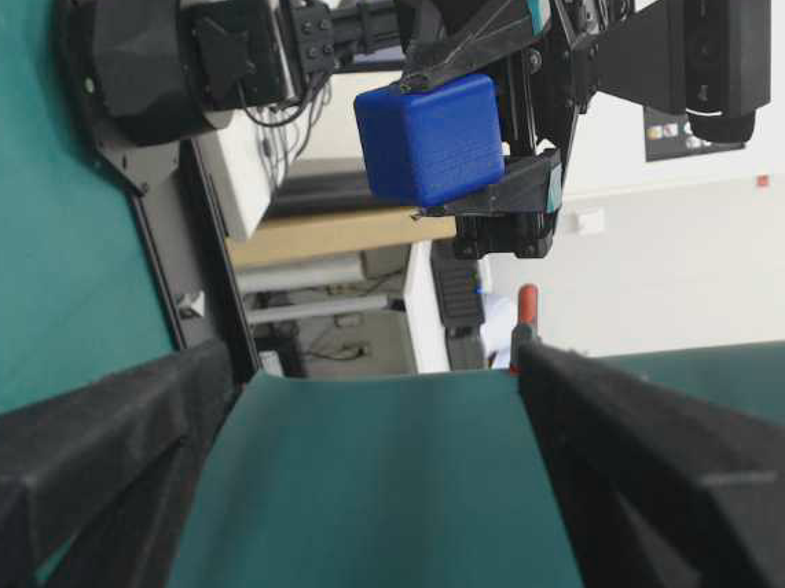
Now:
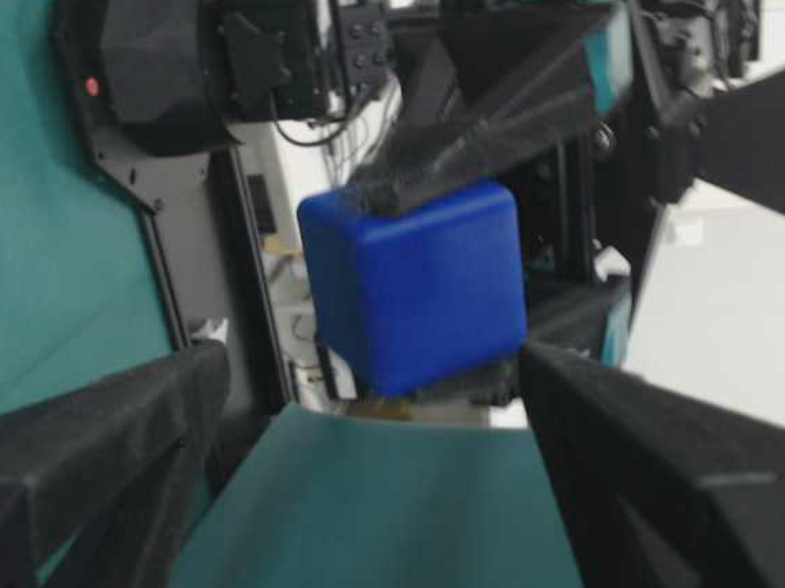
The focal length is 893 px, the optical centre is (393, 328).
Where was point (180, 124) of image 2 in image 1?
[164, 114]
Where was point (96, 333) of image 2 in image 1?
[104, 298]
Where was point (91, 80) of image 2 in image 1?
[88, 80]
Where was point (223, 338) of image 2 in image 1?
[201, 309]
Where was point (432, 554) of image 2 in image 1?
[405, 472]
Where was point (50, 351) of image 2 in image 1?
[71, 310]
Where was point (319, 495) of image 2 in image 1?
[299, 439]
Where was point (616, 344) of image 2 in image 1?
[554, 190]
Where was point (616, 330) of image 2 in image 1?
[554, 179]
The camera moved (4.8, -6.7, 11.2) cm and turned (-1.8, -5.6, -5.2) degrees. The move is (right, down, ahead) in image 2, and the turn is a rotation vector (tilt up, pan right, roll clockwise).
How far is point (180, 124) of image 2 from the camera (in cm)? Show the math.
Same point in image 1: (164, 114)
Lens distortion: small
Corrected for the turn = (164, 114) rotated by (1.8, 5.6, 5.2) degrees = (275, 73)
Shift in x = 275 − 180 = 95 px
Pixels from centre = 275 − 393 = -118 px
Depth = (focal length × move right − pixels from centre × move ahead) / shift = (893 × 4.8 − (-118) × 11.2) / 95 = (4286.4 − (-1321.6)) / 95 = 5608 / 95 = 59.0 cm
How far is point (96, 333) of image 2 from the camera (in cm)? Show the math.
Same point in image 1: (104, 298)
Lens distortion: small
Corrected for the turn = (104, 298) rotated by (1.8, 5.6, 5.2) degrees = (202, 249)
Shift in x = 202 − 96 = 106 px
Pixels from centre = 202 − 393 = -191 px
Depth = (focal length × move right − pixels from centre × move ahead) / shift = (893 × 4.8 − (-191) × 11.2) / 106 = (4286.4 − (-2139.2)) / 106 = 6425.6 / 106 = 60.6 cm
